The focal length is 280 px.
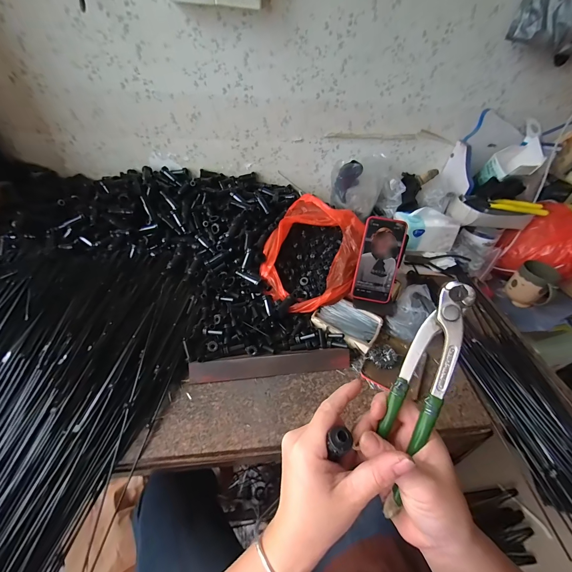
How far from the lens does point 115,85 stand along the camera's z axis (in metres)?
0.620

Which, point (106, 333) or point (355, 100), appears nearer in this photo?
point (106, 333)

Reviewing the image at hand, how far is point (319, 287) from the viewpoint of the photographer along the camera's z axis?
59.0cm

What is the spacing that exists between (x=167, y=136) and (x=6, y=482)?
2.355ft

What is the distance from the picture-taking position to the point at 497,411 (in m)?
0.478

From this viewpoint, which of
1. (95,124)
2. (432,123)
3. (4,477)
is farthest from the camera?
(432,123)

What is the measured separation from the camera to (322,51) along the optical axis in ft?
2.015

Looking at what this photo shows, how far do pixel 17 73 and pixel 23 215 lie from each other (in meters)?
0.298

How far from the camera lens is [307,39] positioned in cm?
59.9

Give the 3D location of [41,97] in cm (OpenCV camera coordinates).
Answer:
(-55.1, -42.5, 62.4)

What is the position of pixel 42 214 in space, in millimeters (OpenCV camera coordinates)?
(-559, -165, 636)

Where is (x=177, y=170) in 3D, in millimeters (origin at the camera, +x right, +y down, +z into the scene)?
(-296, -314, 756)

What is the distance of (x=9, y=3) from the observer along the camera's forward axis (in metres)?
0.524

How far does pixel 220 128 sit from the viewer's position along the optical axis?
702 millimetres

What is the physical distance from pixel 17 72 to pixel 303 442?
0.904m

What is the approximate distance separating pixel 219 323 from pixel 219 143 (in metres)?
0.488

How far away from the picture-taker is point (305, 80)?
0.649m

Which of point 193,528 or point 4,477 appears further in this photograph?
point 193,528

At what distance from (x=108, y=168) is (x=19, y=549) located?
76.5 cm

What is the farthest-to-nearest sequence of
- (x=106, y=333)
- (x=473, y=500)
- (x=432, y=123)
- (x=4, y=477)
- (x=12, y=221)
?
(x=473, y=500)
(x=432, y=123)
(x=12, y=221)
(x=106, y=333)
(x=4, y=477)

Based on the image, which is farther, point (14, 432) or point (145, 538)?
point (145, 538)

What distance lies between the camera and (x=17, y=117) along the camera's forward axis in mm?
647

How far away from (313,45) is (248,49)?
0.468ft
